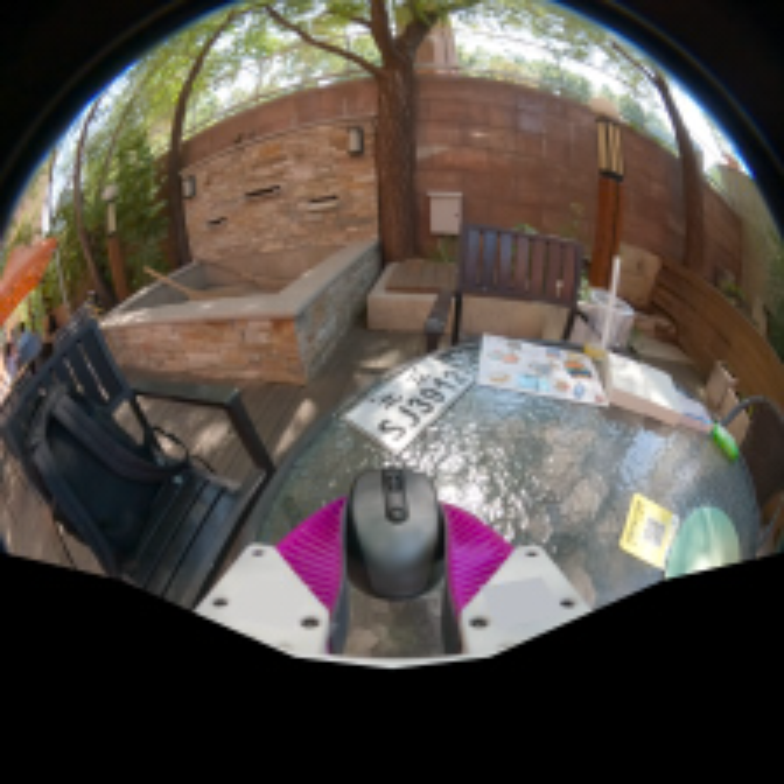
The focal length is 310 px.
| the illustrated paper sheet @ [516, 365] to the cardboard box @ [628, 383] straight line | 19.4 cm |
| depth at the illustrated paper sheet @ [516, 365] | 45.7 cm |
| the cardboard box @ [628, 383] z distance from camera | 37.2 cm |
